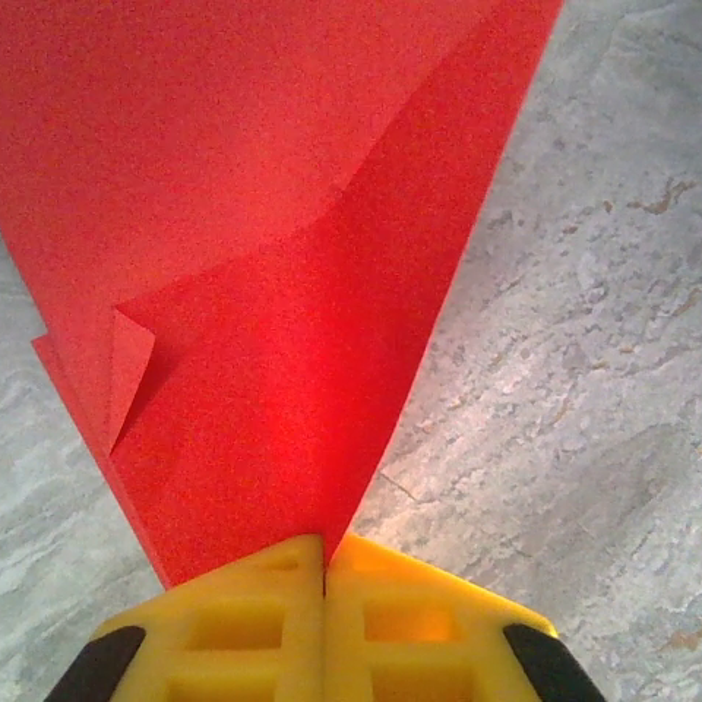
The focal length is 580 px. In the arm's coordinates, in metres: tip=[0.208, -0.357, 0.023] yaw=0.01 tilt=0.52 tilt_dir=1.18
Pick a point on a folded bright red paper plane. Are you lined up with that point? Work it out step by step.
Folded bright red paper plane: pixel (262, 220)
Spot straight below the gripper: (312, 554)
Error right in the image: about -0.008 m
Error up in the image: about 0.057 m
Image right, in the arm's axes = (cos(yaw), sin(yaw)) = (cos(0.01), sin(0.01)) = (1.000, 0.010)
Image up, in the arm's axes = (-sin(yaw), cos(yaw)) = (-0.010, 1.000)
Move = error right * image right + error up * image up = -0.008 * (1.000, 0.010) + 0.057 * (-0.010, 1.000) = (-0.009, 0.057) m
Goal = tip + move = (0.208, -0.357) + (-0.009, 0.057) = (0.199, -0.300) m
Length of the move = sqrt((-0.009)^2 + 0.057^2) = 0.058 m
Lined up (within 0.02 m)? 0.058 >= 0.02, so no
